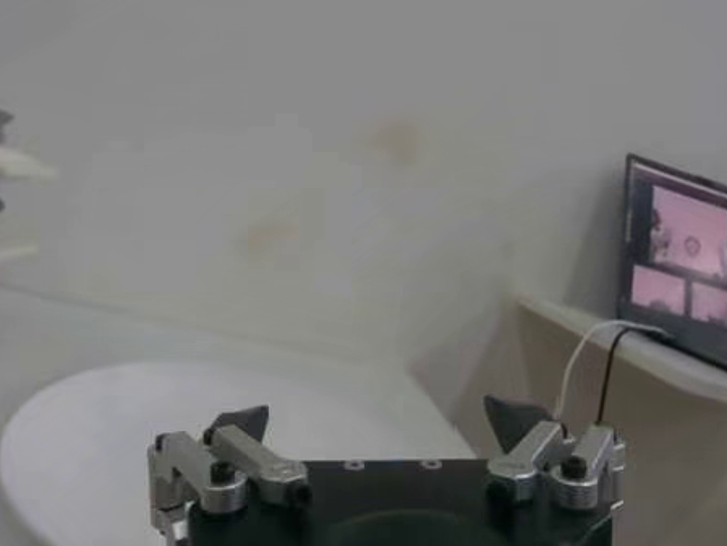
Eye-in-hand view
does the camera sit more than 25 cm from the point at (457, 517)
no
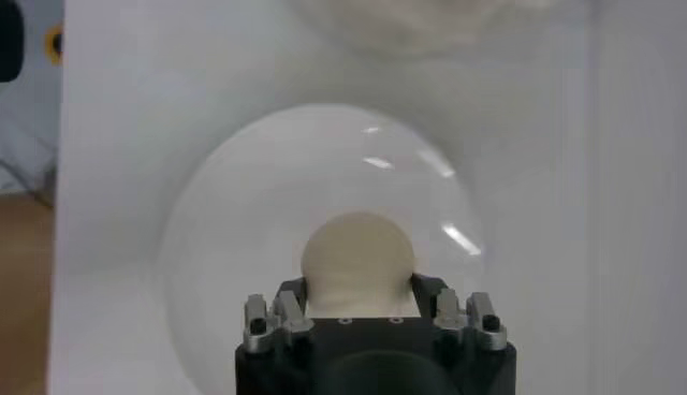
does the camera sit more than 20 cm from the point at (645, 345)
yes
